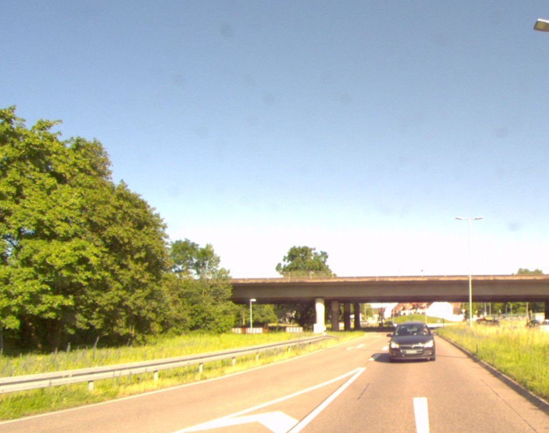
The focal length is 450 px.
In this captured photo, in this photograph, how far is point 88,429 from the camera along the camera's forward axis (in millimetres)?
8800

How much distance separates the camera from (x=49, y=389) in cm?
1113

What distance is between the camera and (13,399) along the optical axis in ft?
40.9

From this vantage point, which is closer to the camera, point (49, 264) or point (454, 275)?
point (49, 264)

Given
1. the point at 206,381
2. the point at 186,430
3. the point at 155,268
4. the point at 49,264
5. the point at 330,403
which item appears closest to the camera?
the point at 186,430

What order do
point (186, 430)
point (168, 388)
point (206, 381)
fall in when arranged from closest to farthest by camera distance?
point (186, 430) → point (168, 388) → point (206, 381)

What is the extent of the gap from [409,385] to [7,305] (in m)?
15.7

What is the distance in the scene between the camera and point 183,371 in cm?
1514

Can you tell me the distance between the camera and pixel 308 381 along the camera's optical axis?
12.8m

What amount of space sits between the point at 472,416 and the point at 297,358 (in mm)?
14970

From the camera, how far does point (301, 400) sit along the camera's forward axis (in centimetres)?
956

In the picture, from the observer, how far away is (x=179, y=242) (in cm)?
5275

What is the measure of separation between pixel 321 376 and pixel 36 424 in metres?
6.93

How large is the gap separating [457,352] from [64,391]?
49.1ft

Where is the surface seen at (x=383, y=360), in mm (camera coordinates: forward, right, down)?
(16931, 4184, 5591)

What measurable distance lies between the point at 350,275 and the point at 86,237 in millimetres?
33609

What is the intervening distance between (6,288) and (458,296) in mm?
51886

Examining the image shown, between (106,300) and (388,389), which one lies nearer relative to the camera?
(388,389)

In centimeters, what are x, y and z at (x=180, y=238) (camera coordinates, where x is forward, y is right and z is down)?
(5427, -925, 275)

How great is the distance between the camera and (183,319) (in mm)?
51148

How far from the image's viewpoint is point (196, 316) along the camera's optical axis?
168 ft

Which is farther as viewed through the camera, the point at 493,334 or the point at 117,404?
the point at 493,334

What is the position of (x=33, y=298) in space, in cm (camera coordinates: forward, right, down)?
(2120, -903, 352)
